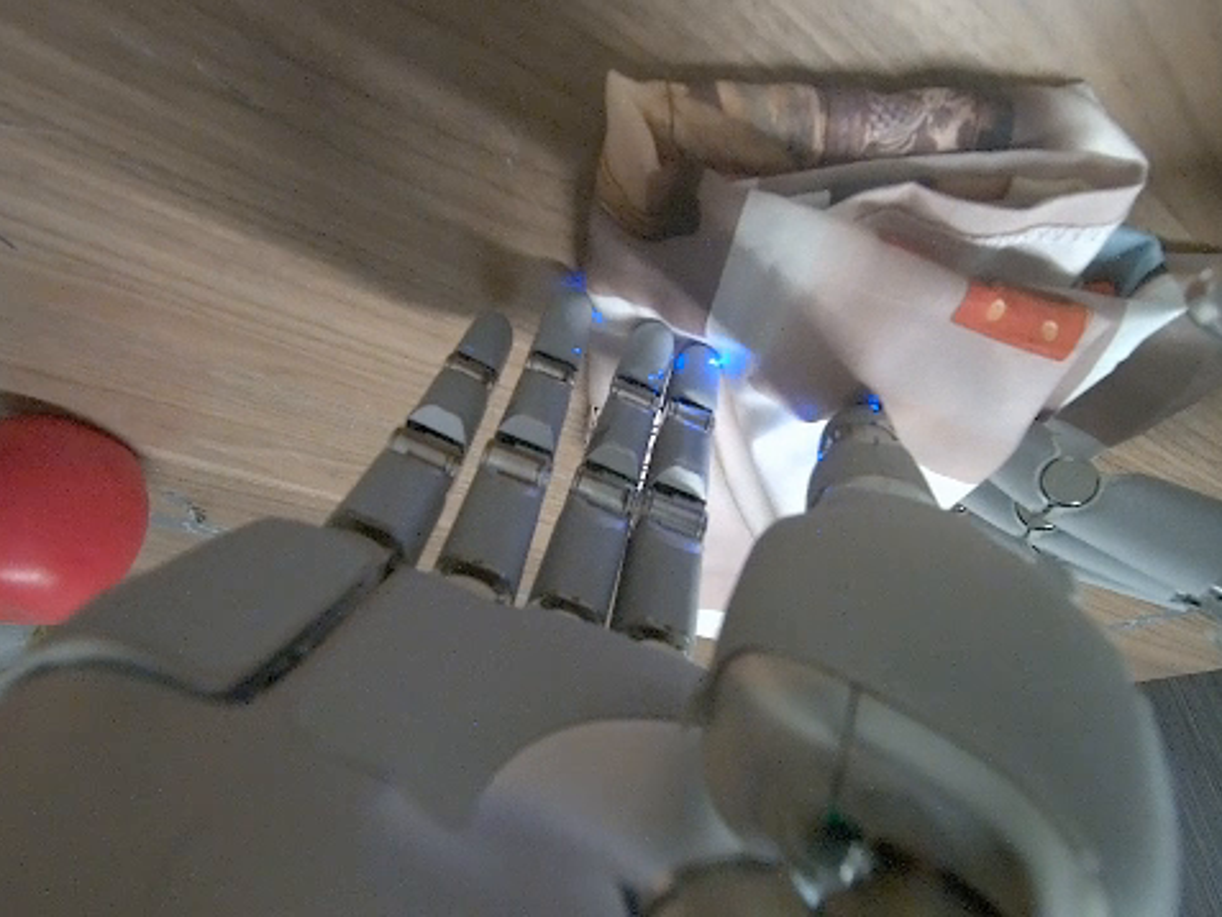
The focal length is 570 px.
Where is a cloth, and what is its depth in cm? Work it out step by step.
Location: (854, 229)
Endpoints: (819, 88), (962, 494)
Size in the image = sqrt((962 - 819)^2 + (494 - 88)^2) = 430 px
Real size: about 9.8 cm
Depth = focal length * real size / size in the image = 570 * 9.8 / 430 = 13.0 cm
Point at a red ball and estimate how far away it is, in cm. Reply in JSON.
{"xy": [14, 521], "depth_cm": 20.7}
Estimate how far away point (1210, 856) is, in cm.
127.7
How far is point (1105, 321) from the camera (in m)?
0.12
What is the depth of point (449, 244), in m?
0.16
